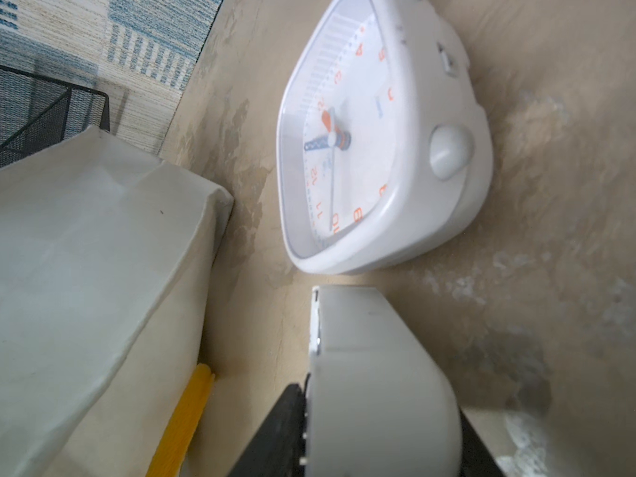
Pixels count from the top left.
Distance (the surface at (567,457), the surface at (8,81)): 27.6 in
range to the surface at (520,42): 4.0 in
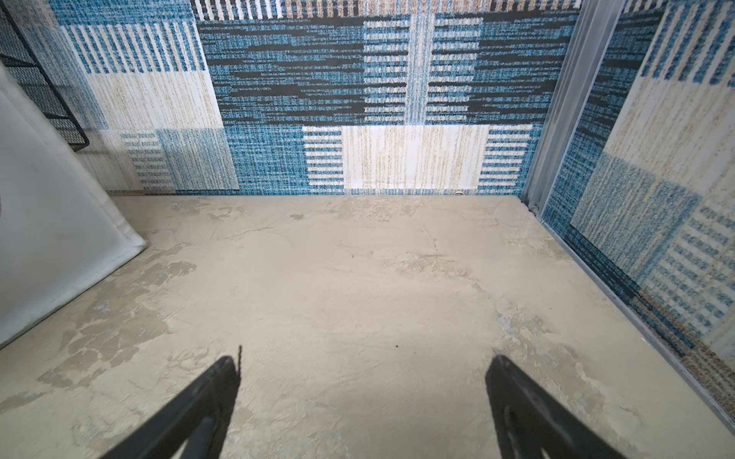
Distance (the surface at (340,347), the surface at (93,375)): 8.2 in
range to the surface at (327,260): 12.8 in
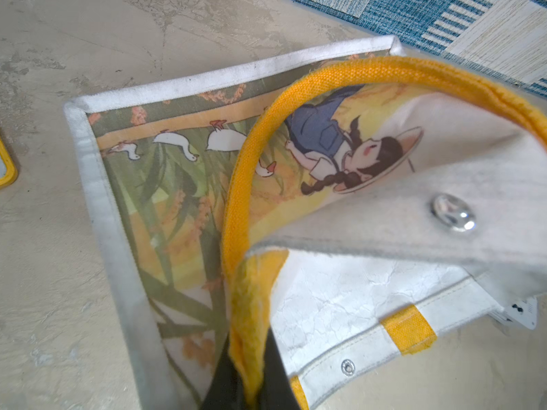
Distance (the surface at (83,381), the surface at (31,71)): 12.5 in
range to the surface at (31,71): 9.4 in
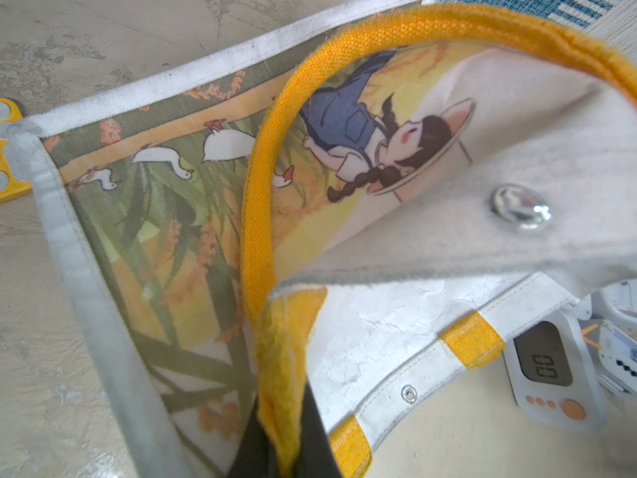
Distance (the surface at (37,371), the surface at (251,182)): 8.1 in
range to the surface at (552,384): 11.7 in
